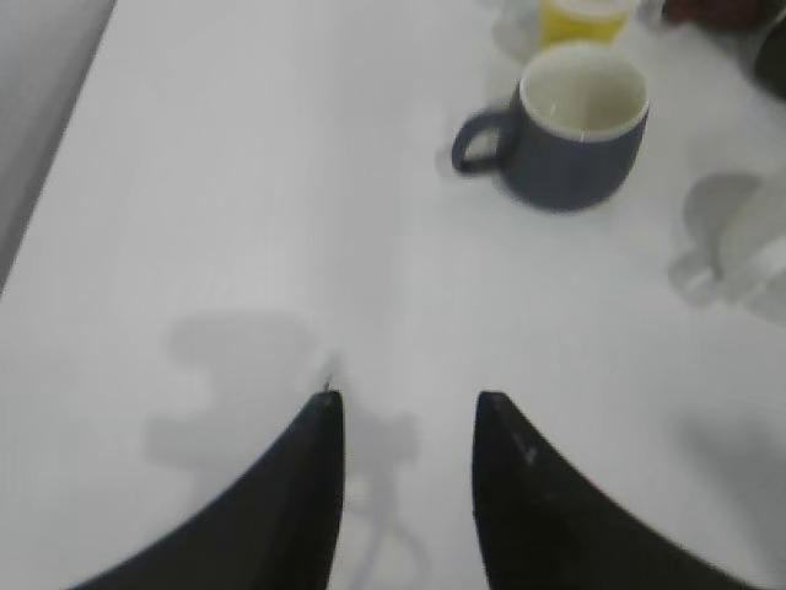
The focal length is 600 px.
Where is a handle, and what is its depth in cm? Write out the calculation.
Position in the image: (498, 119)
Endpoints: (455, 143), (511, 143)
Size in the image = 511 − 455 = 56 px
Physical size ≈ 3.6 cm
Distance = focal length × physical size / size in the image = 600 × 3.6 / 56 = 38.6 cm
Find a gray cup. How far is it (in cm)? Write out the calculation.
Position in the image: (558, 172)
Endpoints: (524, 198), (590, 43)
Size in the image = √((590 − 524)² + (198 − 43)²) = 168 px
Physical size ≈ 10.3 cm
Distance = focal length × physical size / size in the image = 600 × 10.3 / 168 = 36.8 cm
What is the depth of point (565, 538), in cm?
7.1
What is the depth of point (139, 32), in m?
0.502
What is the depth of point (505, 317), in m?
0.365
